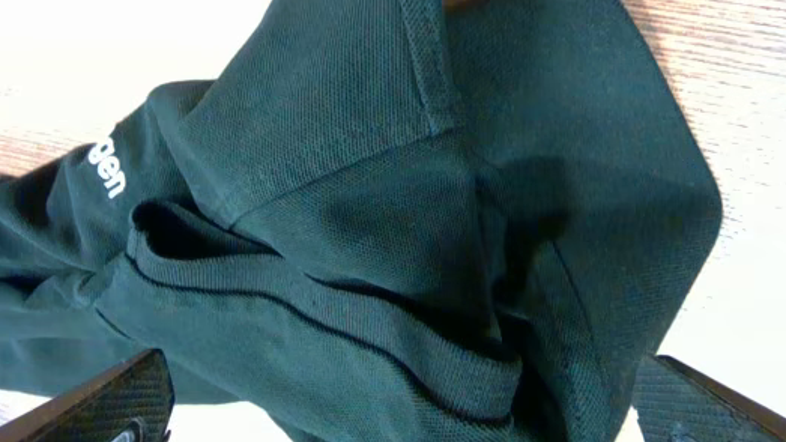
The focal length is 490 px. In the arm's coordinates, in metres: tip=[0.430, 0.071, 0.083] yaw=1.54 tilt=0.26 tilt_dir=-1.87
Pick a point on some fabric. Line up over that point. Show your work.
Fabric: at (393, 221)
Going straight down, the gripper lands at: (456, 262)
Gap right in the picture ≈ -0.017 m
Gap up in the picture ≈ 0.013 m
Picture right, in the arm's axes = (cos(yaw), sin(yaw)) = (cos(1.54), sin(1.54)) = (0.031, 1.000)
Picture up, in the arm's axes = (-sin(yaw), cos(yaw)) = (-1.000, 0.031)
Move = gap right · picture right + gap up · picture up = -0.017 · (0.031, 1.000) + 0.013 · (-1.000, 0.031) = (-0.014, -0.017) m
New position = tip + move = (0.430, 0.071) + (-0.014, -0.017) = (0.416, 0.054) m
Distance to move = √((-0.014)² + (-0.017)²) = 0.022 m
Lined up to begin with (within 0.02 m)? 0.022 ≥ 0.02, so no
